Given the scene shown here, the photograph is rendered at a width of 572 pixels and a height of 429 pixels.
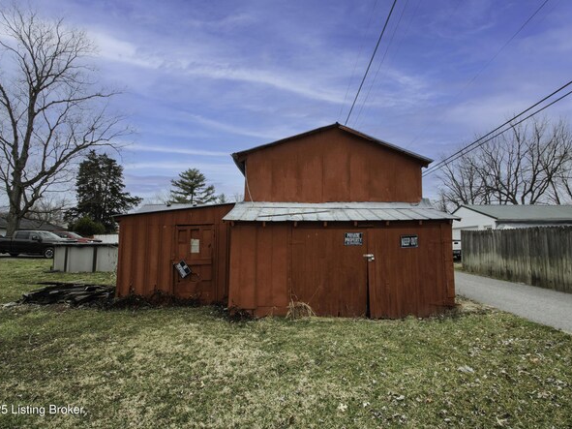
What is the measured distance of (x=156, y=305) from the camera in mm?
9081

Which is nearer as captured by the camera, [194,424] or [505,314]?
[194,424]

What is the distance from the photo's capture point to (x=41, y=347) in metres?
5.85

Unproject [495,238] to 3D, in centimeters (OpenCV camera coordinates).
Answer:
(891, 103, 1493)

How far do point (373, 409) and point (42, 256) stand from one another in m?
24.4

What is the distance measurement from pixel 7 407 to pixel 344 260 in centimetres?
640

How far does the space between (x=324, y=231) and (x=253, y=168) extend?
10.0 ft

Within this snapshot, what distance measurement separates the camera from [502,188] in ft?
125

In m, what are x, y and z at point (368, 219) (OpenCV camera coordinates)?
(1.94, 0.11, 8.23)

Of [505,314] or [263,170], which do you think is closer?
[505,314]

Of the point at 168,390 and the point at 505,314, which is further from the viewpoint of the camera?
the point at 505,314

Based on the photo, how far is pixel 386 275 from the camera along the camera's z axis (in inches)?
324

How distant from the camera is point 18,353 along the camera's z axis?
5520 millimetres

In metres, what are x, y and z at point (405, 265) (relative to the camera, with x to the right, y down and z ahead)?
(2.83, 1.22, 8.30)

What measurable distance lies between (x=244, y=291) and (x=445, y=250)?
4.92 metres

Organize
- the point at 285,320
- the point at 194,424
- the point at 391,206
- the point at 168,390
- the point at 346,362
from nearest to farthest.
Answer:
the point at 194,424 < the point at 168,390 < the point at 346,362 < the point at 285,320 < the point at 391,206

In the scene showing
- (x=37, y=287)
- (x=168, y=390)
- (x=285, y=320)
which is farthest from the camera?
(x=37, y=287)

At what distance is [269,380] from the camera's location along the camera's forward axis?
4.69 m

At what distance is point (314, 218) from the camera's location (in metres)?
8.29

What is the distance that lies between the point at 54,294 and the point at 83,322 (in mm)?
2715

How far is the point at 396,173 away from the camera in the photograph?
1009cm

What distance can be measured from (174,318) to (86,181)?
4649 centimetres

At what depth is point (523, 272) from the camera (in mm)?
12974
